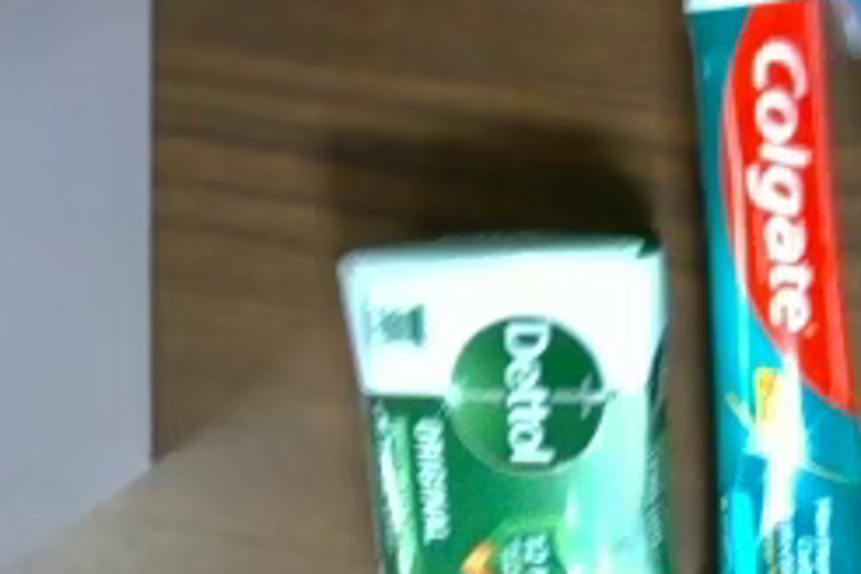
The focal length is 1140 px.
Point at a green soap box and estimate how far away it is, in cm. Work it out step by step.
Pixel: (509, 467)
Opposite edges: (376, 470), (659, 464)
Apparent size = sqrt((659 - 376)^2 + (470 - 464)^2) = 283 px
Real size ≈ 5.2 cm
Depth = focal length * real size / apparent size = 1140 * 5.2 / 283 = 20.9 cm
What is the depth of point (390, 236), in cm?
22.5
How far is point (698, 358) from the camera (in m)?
0.219
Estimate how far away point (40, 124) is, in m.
0.194
